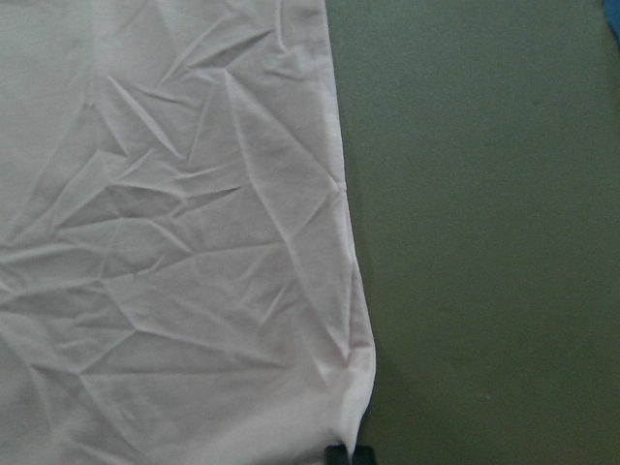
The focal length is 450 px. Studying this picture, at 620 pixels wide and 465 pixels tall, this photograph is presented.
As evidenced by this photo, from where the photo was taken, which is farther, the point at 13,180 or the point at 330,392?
the point at 13,180

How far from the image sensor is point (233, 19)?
207 mm

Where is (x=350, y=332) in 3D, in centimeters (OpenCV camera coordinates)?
(1.6, 4.2, 18.6)

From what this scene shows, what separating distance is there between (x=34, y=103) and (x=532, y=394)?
254mm

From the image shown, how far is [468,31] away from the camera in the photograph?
199 millimetres

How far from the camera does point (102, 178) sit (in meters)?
0.20

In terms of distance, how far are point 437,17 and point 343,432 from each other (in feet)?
0.60

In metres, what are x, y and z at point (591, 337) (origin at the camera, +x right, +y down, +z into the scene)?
(0.114, 0.043, 0.181)

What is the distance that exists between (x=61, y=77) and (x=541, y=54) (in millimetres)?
218

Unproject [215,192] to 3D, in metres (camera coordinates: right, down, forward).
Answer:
(-0.042, -0.017, 0.198)

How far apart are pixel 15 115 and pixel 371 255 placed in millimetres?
177

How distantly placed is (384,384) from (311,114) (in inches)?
4.70

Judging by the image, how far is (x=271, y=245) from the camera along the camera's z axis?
0.635 feet

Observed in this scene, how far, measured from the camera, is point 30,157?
0.21 meters

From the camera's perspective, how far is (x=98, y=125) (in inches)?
8.07

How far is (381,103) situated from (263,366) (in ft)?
0.41

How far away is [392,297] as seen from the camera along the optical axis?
188mm

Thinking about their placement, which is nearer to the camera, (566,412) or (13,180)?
(566,412)

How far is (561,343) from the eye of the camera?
0.18 meters

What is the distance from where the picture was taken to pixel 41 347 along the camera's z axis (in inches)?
7.69
